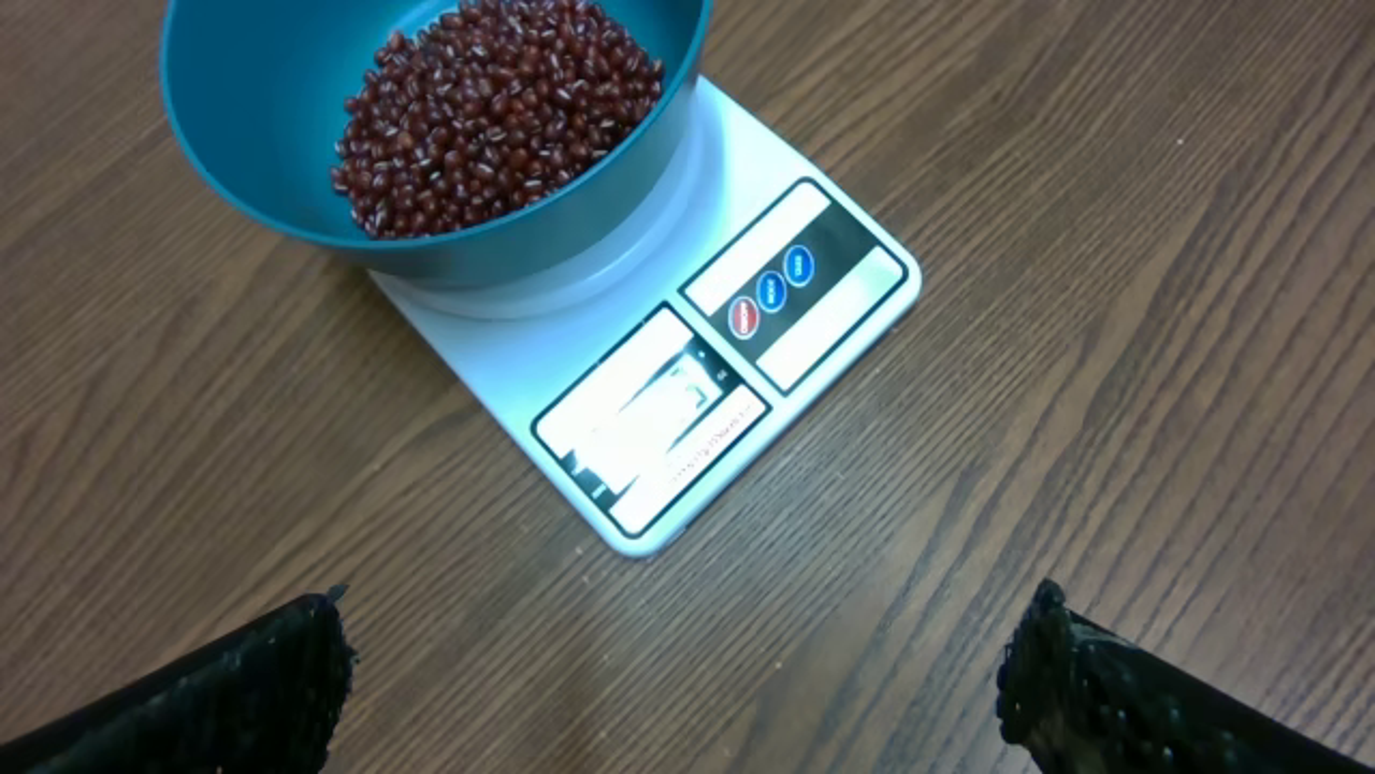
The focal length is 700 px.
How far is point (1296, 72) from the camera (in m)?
0.28
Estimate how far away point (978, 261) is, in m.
0.27
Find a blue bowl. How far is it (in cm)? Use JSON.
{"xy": [265, 56], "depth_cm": 23.5}
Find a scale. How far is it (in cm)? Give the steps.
Location: (647, 357)
Edge pixels: (504, 426), (790, 149)
Span in the image = √((790 − 504)² + (426 − 149)²) = 398 px
Actual span ≈ 15.0 cm
Distance = focal length × actual span / span in the image = 700 × 15.0 / 398 = 26.4 cm
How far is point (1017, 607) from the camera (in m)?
0.23
